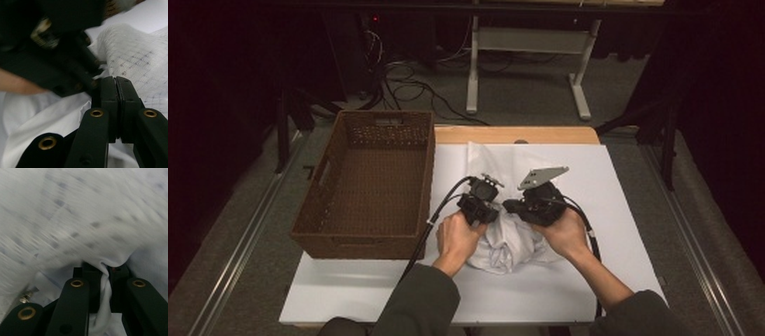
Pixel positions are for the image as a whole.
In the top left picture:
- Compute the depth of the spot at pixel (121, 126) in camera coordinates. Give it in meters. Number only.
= 0.101
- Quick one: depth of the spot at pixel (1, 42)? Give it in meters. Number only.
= 0.067
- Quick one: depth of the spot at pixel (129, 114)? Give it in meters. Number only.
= 0.095
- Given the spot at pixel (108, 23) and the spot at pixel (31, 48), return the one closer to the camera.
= spot at pixel (31, 48)
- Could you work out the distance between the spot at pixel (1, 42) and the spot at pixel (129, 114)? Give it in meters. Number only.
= 0.078
